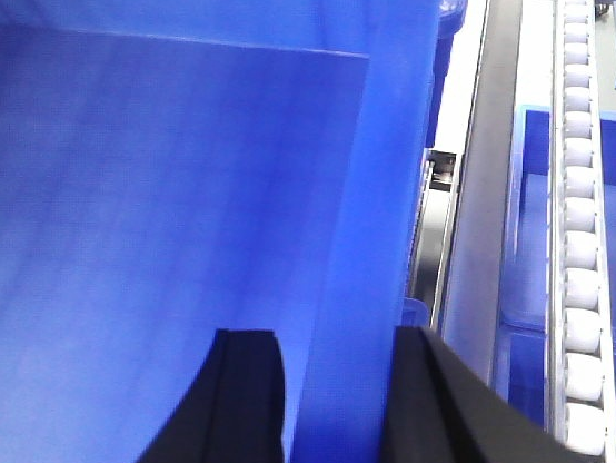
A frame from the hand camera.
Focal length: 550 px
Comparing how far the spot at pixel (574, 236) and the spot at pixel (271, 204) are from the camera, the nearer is the spot at pixel (271, 204).
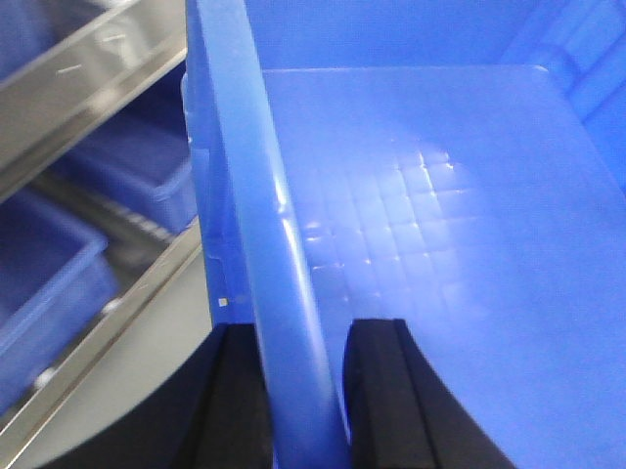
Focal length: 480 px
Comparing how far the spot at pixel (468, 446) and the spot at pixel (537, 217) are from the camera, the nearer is the spot at pixel (468, 446).
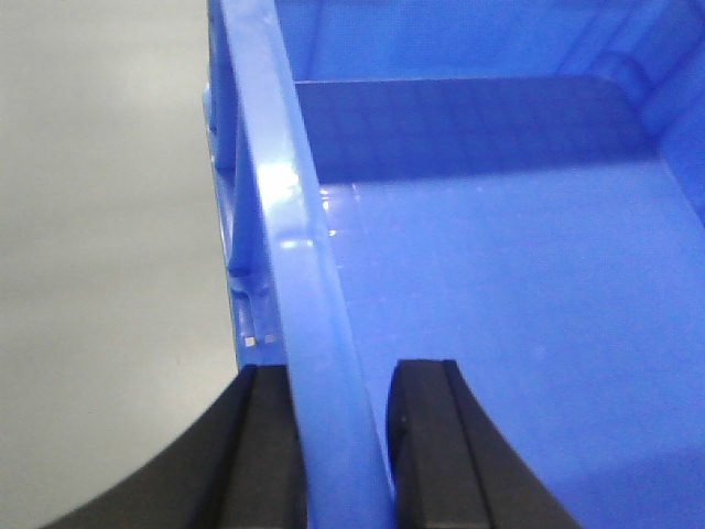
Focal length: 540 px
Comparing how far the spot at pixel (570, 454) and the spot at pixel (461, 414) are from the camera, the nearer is the spot at pixel (461, 414).
